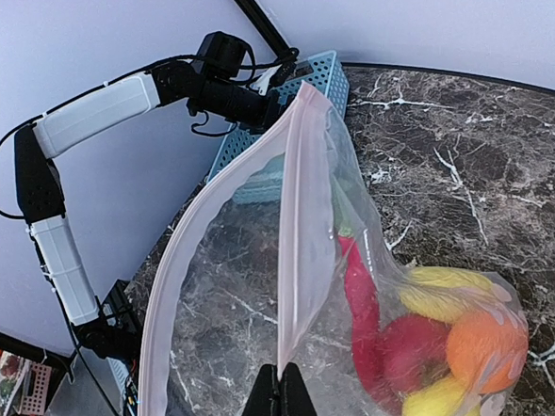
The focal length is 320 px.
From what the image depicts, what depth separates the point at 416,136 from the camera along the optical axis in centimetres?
45.8

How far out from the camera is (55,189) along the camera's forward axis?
0.357 metres

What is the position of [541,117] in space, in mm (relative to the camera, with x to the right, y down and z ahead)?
(382, -134, 347)

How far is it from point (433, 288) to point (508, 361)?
107 mm

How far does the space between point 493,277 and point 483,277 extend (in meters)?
0.040

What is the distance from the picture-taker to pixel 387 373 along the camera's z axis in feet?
0.844

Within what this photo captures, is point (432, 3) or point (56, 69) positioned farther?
point (56, 69)

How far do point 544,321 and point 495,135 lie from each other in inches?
10.43

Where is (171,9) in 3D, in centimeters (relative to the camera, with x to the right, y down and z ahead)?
(-23.4, -43.6, 59.2)

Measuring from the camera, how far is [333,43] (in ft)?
2.178

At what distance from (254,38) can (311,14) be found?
0.182 meters

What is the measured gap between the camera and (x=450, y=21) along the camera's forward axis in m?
0.417

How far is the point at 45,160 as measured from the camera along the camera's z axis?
33.6 cm

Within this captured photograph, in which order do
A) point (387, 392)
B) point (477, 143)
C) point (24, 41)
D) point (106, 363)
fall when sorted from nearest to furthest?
point (387, 392) → point (477, 143) → point (24, 41) → point (106, 363)

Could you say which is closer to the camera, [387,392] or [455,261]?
[387,392]

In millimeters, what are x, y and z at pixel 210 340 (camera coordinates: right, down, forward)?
(-112, 221, 502)

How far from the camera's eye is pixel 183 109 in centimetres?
69.4

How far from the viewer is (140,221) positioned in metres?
0.711

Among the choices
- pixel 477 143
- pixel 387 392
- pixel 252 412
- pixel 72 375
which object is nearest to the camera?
pixel 252 412

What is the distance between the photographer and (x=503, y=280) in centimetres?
28.8

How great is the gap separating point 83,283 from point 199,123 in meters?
0.451

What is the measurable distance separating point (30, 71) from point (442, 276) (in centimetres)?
74.4

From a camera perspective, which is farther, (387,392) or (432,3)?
(432,3)
